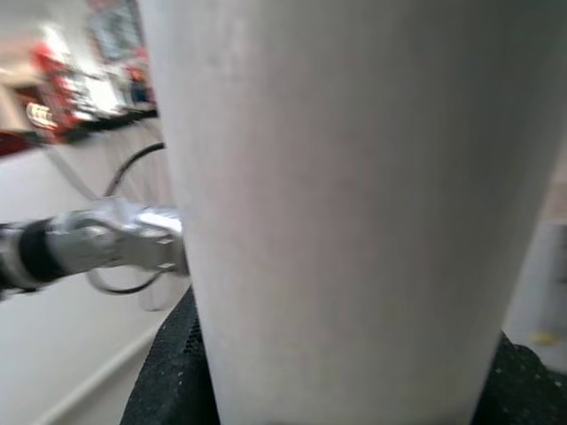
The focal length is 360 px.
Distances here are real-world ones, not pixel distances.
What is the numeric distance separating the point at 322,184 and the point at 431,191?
0.01 m

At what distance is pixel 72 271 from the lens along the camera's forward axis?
33.1 cm

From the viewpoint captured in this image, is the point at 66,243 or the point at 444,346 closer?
the point at 444,346

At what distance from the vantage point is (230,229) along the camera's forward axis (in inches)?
2.19

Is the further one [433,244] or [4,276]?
[4,276]

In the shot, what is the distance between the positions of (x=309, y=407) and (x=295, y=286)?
0.02m

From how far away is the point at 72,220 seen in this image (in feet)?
1.05

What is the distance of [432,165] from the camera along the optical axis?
0.05 metres

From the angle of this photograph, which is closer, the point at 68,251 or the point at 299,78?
the point at 299,78

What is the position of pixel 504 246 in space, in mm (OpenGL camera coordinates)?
(34, -6, -55)

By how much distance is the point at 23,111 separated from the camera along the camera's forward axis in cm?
94.9

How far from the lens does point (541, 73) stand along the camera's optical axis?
4.8 centimetres

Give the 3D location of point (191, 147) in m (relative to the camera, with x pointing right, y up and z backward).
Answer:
(-0.014, 0.009, -0.055)

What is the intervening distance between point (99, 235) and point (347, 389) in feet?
1.00

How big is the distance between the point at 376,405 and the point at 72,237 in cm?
32.6

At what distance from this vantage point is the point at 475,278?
5.5 cm

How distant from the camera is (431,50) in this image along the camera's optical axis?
45mm

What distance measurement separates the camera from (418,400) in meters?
0.06

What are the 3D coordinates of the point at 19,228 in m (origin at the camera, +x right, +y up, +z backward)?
(-0.245, -0.018, -0.329)

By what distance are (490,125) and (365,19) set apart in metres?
0.02

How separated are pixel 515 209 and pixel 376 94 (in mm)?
28
